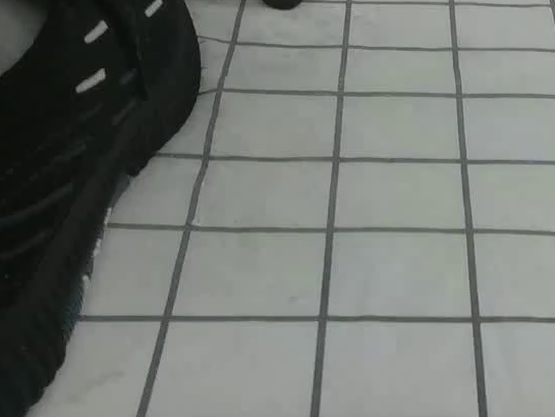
**How far does point (x=116, y=32) lie from the point of view of this shot? (Unit: inches) Round it.**
15

**How far does point (x=203, y=23) lie from the point of view of this shot? (Unit: inches) Round it.**
19

**How far does point (x=423, y=340) lie from the point of view of this shot? (Unit: inches) Round it.**
12

**How far does point (x=253, y=70) lie from the point of view of this shot? (Unit: inches) Round it.**
18

